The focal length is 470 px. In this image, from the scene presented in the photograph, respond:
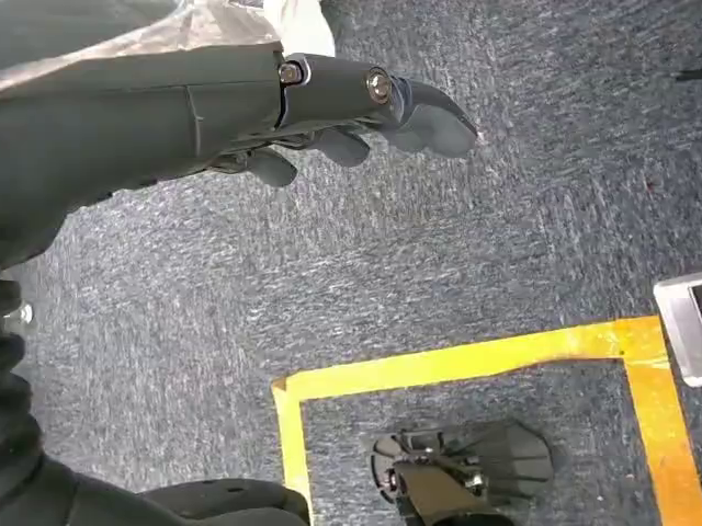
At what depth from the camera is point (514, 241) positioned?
599mm

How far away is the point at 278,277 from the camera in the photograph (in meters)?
0.76

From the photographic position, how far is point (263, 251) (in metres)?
0.78

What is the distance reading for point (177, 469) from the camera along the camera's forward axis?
817mm

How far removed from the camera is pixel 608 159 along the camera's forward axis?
0.56 m

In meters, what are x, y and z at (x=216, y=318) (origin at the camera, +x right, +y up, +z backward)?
(-0.233, -0.096, -0.810)

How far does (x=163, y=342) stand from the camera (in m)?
0.86

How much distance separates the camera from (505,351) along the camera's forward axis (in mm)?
588

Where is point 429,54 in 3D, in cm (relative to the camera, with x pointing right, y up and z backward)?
(11.4, 30.4, -68.4)

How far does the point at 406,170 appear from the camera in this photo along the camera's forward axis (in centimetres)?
67.8

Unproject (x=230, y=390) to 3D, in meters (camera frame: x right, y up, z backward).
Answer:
(-0.200, -0.213, -0.777)

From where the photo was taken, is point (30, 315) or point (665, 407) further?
point (30, 315)

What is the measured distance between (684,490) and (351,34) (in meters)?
0.74

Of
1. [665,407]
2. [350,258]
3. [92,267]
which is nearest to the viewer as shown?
[665,407]

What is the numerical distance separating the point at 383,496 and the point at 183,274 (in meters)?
0.51

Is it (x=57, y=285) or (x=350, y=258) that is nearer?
(x=350, y=258)

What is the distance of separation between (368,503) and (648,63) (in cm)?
66.6

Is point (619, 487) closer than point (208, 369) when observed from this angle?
Yes

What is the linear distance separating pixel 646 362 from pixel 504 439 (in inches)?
7.18

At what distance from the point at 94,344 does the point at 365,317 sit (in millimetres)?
618

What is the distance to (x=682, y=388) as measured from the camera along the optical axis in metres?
0.50

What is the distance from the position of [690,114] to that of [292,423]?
65.5cm

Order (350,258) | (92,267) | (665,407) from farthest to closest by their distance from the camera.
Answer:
(92,267) → (350,258) → (665,407)
